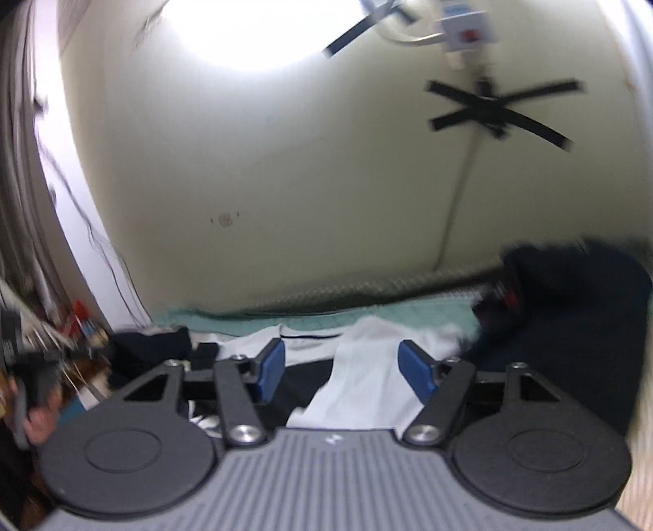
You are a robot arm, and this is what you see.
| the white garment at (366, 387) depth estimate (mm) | 315 |
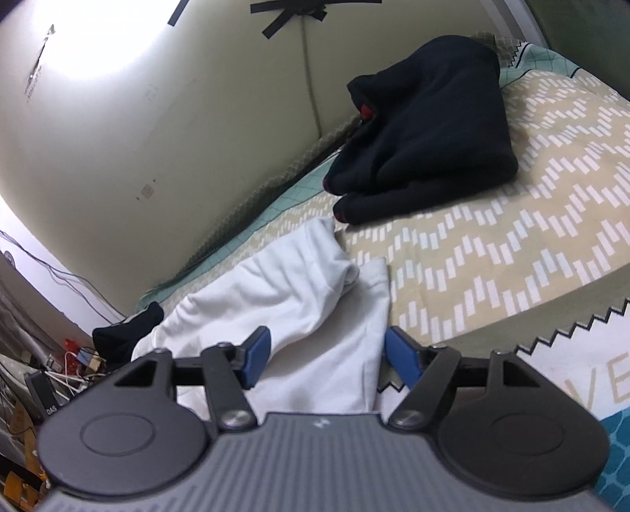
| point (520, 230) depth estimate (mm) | 147 |
